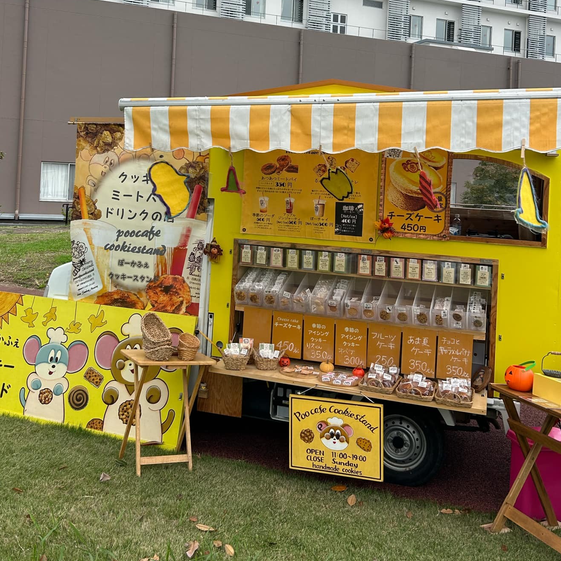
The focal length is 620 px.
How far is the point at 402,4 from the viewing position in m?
30.2

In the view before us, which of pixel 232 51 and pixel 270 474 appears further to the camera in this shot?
pixel 232 51

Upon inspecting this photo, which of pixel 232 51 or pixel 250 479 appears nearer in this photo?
pixel 250 479

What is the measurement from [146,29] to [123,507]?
21.4m

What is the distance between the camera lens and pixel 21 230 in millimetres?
18955

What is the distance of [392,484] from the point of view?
4650 mm

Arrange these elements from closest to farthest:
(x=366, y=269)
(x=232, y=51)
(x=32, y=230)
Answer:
(x=366, y=269), (x=32, y=230), (x=232, y=51)

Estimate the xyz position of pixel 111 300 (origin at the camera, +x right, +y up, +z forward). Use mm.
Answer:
(-1491, -175, 5454)

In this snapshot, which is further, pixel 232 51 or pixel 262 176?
pixel 232 51

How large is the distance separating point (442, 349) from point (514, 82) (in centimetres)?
2586

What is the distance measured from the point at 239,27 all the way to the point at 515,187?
67.3 ft

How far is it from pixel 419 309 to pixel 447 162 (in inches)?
43.1

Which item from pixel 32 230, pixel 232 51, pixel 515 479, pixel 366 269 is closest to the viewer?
pixel 515 479

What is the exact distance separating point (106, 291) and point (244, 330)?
134 cm

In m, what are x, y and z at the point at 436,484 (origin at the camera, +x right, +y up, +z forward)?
(1.18, -1.55, 4.72)

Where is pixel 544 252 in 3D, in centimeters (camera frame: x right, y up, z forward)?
(183, 19, 433)

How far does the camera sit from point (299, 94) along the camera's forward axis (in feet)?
15.4

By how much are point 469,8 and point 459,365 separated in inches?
1253

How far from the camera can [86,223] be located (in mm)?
5504

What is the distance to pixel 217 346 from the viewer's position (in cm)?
510

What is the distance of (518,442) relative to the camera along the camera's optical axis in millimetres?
4118

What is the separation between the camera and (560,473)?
410 cm

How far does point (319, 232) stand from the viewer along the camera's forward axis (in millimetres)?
4845
